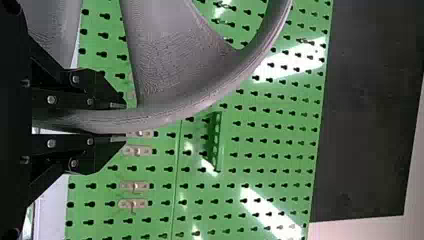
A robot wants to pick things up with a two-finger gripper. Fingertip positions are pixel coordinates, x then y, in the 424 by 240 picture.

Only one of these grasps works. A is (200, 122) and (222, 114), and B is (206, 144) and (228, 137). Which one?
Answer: B

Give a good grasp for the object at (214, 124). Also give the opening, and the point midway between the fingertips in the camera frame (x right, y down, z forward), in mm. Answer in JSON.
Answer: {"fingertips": [[206, 148], [229, 128]], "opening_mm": 89, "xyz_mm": [15, 46, 614]}

